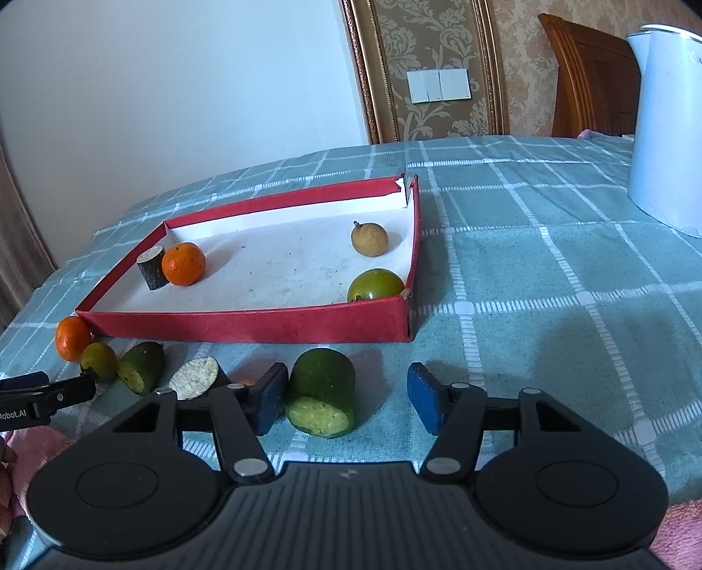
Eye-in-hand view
Depth reading at the cut green fruit chunk @ (x=321, y=397), in cm? Leave out the unit.
Answer: 14.0
the checked cloth @ (x=527, y=285) further than 10 centimetres from cam
Answer: yep
How far is pixel (x=291, y=95) from me, looking through this camera, in cm? Leave out the unit.
Answer: 76.2
Where along the depth axis is the red tray @ (x=246, y=325), counting from the camera, in cm? Leave out the unit.
Answer: 19.5
Which is nearer to the camera, would you say: pixel (x=317, y=389) or pixel (x=165, y=421)?
Answer: pixel (x=165, y=421)
Which lies at the greater depth: pixel (x=625, y=290) or pixel (x=614, y=236)?
Answer: pixel (x=614, y=236)
Depth estimate for pixel (x=454, y=207), please. In cm, please. Leave out the unit.
Answer: 31.6
Checking: how far is pixel (x=245, y=320) from my camera right now, in cm? Leave out the unit.
Answer: 19.1
